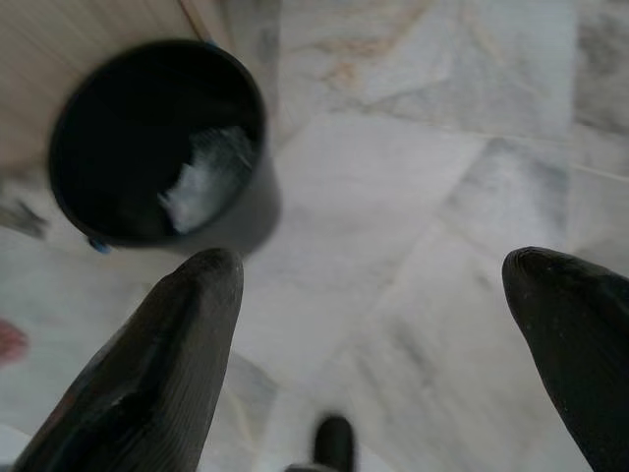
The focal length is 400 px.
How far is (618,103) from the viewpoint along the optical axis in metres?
0.739

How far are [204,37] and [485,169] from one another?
520mm

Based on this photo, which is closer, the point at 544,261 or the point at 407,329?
the point at 544,261

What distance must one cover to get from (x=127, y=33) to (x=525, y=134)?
2.223 ft

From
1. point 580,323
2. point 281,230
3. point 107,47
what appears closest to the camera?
point 580,323

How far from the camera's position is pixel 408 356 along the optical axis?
2.184 feet

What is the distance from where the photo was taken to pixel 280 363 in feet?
2.236

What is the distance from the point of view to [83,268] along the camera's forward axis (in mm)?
800

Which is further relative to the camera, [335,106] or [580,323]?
[335,106]

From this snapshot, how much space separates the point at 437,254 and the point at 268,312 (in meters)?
0.315

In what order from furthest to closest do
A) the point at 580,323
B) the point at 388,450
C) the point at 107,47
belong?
the point at 388,450 > the point at 107,47 > the point at 580,323

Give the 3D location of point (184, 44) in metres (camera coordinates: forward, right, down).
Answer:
(0.522, -0.166, -0.241)

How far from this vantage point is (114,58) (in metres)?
0.524

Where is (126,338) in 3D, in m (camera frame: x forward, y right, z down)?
(0.062, -0.029, 0.017)

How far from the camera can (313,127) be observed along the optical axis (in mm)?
788

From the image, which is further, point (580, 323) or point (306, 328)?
point (306, 328)

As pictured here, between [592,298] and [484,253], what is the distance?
0.676 m

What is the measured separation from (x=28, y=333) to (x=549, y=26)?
3.944 ft

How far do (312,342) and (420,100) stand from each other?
0.498 m

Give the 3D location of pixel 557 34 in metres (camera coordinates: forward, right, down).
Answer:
(0.791, 0.492, -0.386)

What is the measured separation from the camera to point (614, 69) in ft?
2.505

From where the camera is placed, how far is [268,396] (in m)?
0.671

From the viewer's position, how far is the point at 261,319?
70.4 centimetres
